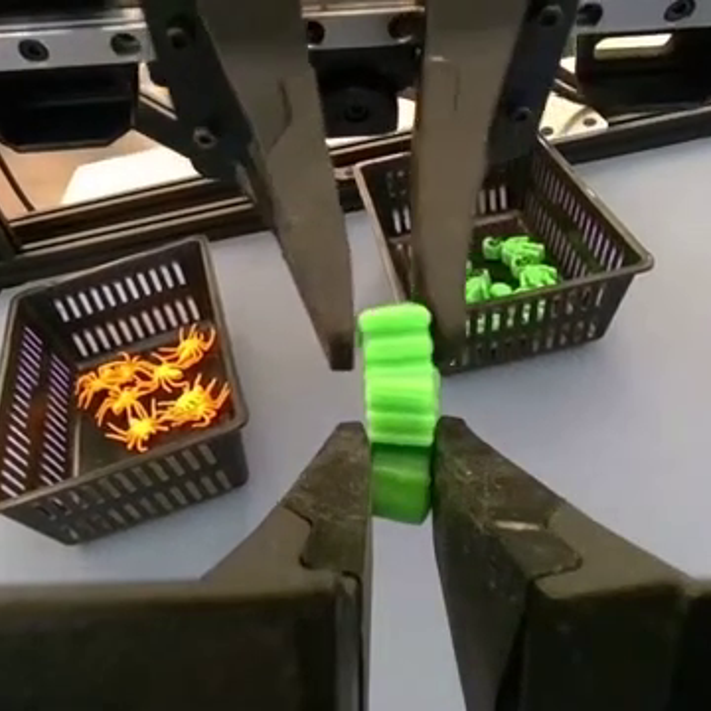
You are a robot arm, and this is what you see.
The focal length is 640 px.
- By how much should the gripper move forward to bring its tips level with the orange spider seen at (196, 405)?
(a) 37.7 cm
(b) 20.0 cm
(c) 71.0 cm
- b
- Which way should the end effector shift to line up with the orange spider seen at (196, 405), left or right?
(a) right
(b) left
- b
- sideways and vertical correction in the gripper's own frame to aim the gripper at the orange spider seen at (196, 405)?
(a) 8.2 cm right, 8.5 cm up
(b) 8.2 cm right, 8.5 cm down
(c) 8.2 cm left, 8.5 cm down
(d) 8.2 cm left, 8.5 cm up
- c
